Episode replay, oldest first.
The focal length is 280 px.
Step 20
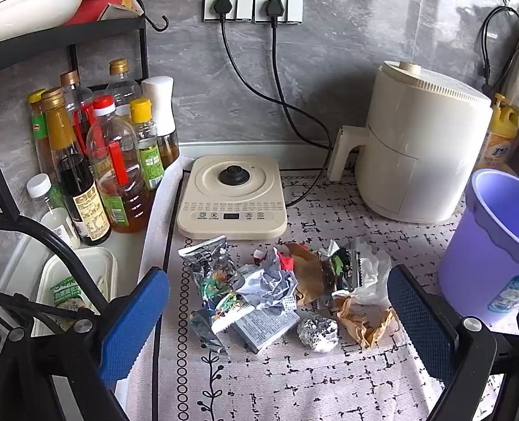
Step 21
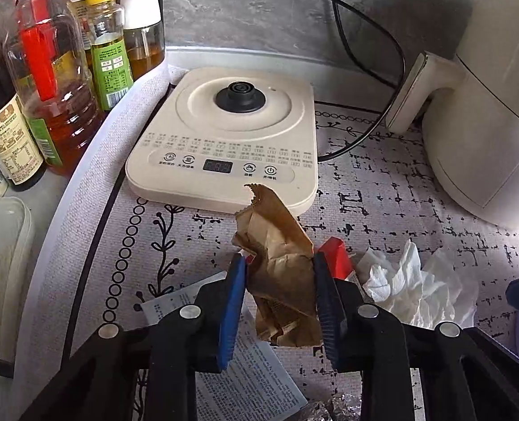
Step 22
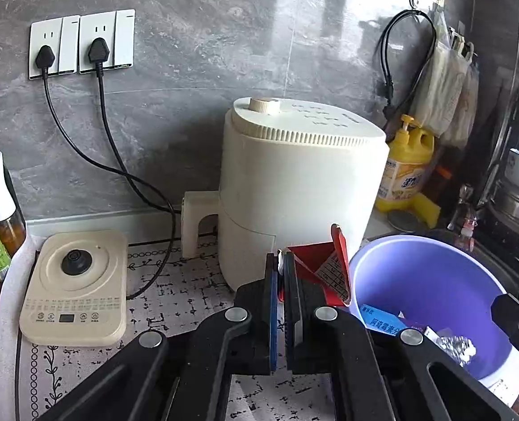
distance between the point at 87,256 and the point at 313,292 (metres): 0.41
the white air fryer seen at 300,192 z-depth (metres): 0.29
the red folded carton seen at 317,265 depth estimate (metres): 0.13
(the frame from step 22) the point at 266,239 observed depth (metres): 0.32
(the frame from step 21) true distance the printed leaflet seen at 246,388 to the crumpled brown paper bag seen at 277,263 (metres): 0.08
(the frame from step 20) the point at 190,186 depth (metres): 0.48
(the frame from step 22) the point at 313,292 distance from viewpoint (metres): 0.10
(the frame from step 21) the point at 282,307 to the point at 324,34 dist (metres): 0.34
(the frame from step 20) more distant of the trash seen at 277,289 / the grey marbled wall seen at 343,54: grey marbled wall
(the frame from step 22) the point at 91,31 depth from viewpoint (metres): 0.28
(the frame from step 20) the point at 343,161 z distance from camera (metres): 0.49
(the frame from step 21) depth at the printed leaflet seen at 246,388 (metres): 0.14
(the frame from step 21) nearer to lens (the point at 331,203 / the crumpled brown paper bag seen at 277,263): crumpled brown paper bag seen at 277,263
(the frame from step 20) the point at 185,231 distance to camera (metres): 0.40
